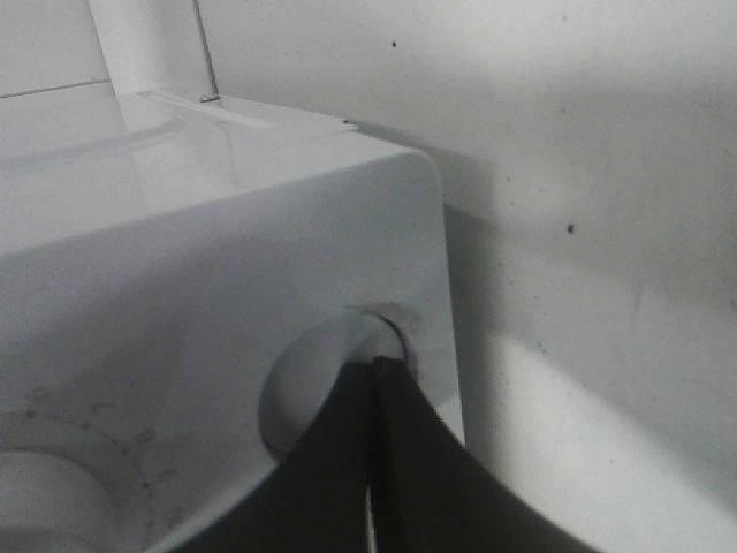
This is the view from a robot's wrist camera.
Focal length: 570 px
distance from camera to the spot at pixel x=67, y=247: 0.09 metres
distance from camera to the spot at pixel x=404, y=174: 0.11 metres
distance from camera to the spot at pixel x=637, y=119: 0.09 metres
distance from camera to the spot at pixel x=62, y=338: 0.09 metres
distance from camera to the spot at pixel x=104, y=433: 0.10 metres
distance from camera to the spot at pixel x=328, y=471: 0.08 metres
